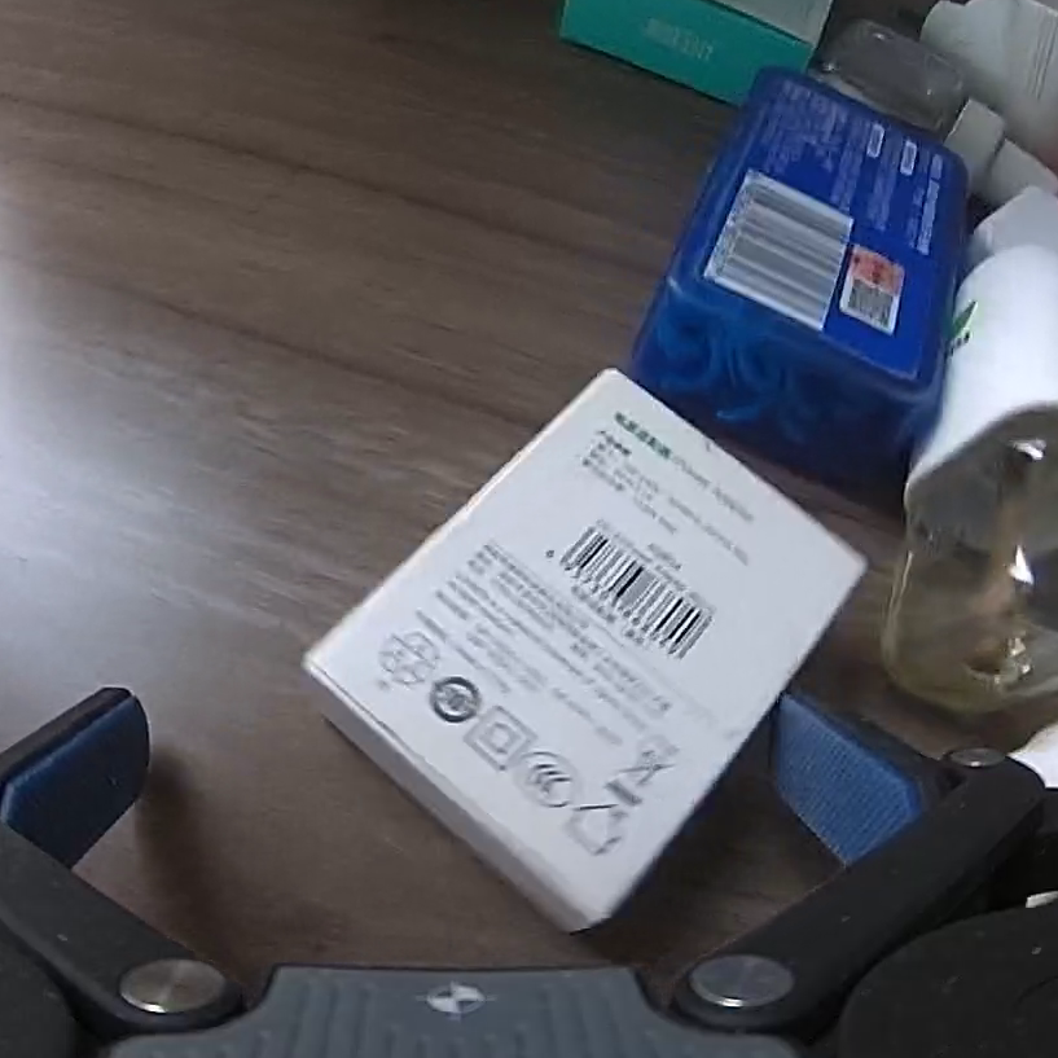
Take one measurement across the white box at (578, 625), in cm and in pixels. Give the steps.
Real size ≈ 5.6 cm
Opposite edges: (454, 517), (731, 758)
Size in pixels = √((731 - 454)² + (758 - 517)²) = 367 px
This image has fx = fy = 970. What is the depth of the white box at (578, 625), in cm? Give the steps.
Depth = focal length × real size / size in pixels = 970 × 5.6 / 367 = 14.8 cm
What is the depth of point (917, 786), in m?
0.096
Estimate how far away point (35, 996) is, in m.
0.056
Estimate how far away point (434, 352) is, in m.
0.196
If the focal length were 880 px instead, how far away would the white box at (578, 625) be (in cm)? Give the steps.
Depth = focal length × real size / size in pixels = 880 × 5.6 / 367 = 13.4 cm
